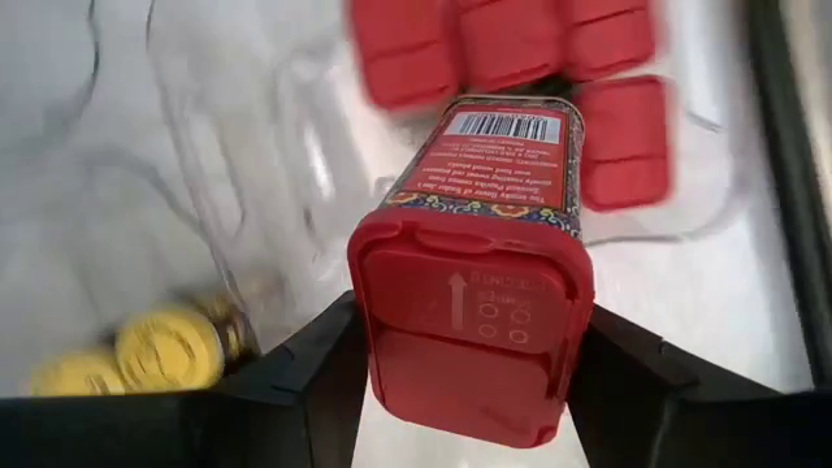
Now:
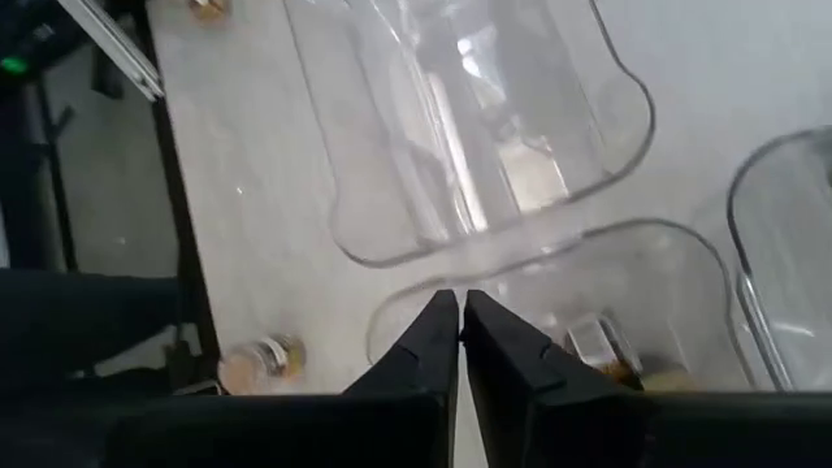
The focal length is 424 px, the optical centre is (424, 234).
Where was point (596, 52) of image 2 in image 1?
out of view
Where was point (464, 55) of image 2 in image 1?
out of view
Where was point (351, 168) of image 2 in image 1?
out of view
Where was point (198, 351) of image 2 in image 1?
out of view
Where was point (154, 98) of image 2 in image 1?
out of view
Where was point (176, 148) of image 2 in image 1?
out of view
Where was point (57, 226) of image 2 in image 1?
out of view
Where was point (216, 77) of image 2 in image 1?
out of view
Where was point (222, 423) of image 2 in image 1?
on the gripper
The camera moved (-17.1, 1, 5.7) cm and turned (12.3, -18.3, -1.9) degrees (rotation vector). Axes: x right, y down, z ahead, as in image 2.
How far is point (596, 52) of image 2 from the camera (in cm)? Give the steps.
In image 1: out of view, so can't triangulate
Depth ≈ 29.4 cm
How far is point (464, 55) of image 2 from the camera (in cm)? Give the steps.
In image 1: out of view, so can't triangulate
Depth ≈ 32.6 cm
